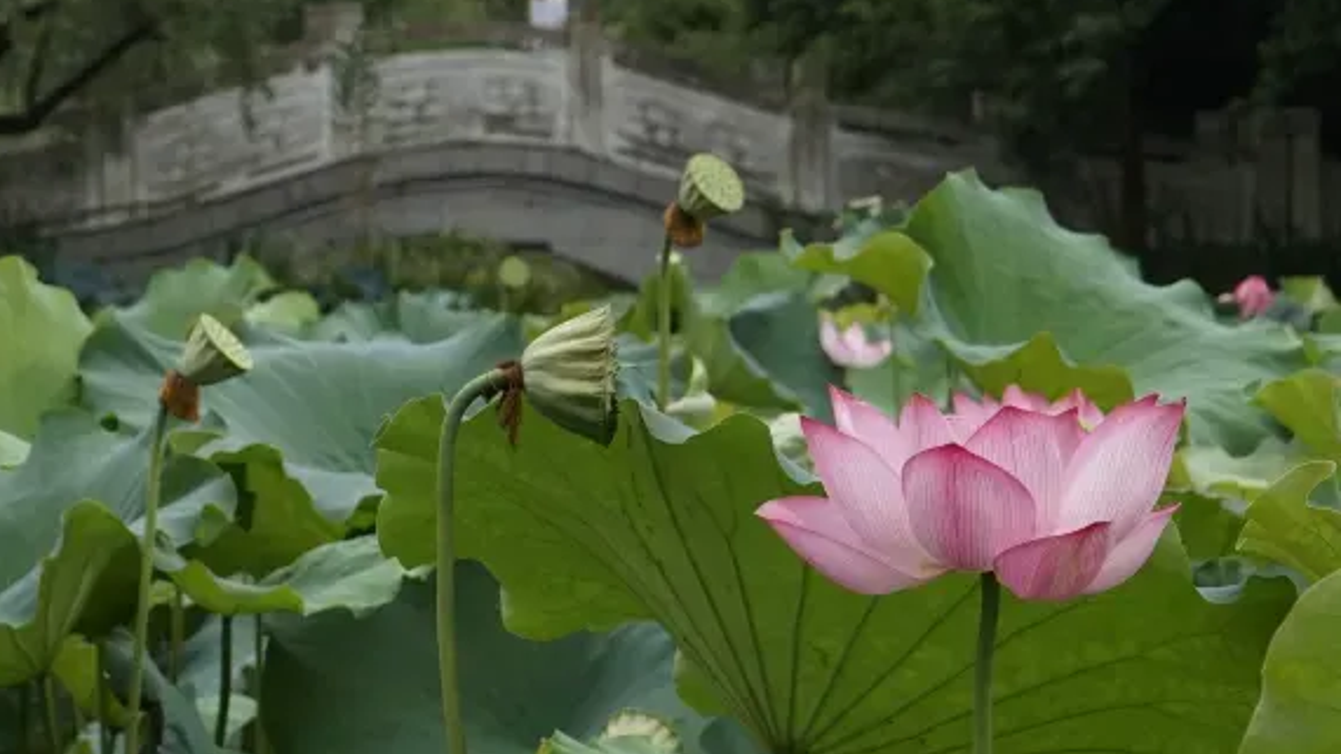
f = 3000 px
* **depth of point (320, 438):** 2.41 m
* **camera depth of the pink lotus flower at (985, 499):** 1.57 m
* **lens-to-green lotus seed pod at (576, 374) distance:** 1.64 m
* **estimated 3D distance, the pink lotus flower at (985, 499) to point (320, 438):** 0.92 m
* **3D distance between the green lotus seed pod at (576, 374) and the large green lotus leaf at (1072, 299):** 1.38 m
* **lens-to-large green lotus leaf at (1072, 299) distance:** 2.92 m
